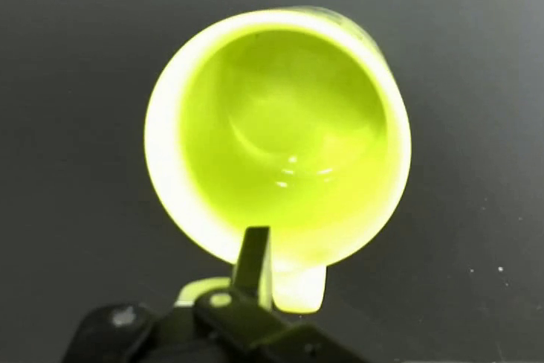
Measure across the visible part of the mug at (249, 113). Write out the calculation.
Actual size ≈ 8.6 cm
Endpoints: (175, 55), (386, 220)
Apparent size = √((386 − 175)² + (220 − 55)²) = 268 px
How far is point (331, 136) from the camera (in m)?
0.267
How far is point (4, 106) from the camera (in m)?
0.277
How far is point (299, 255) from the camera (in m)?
0.192
